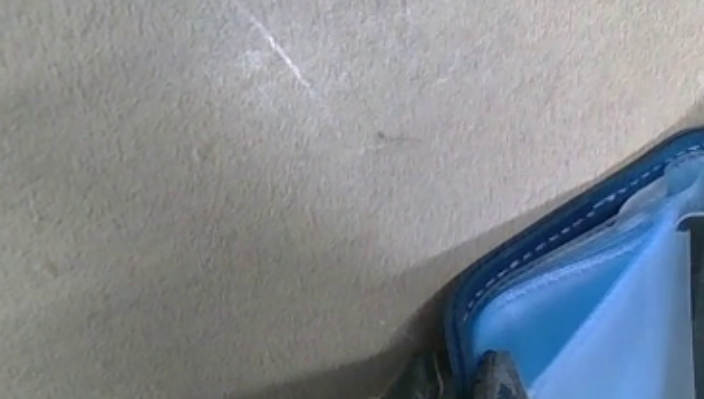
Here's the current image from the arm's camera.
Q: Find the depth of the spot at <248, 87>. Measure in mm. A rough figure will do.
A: I'd estimate 115 millimeters.
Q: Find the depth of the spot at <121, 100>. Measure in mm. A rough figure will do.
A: I'd estimate 109 millimeters.
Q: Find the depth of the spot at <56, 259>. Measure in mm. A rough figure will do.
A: I'd estimate 114 millimeters.
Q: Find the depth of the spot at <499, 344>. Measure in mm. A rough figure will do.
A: I'd estimate 144 millimeters.
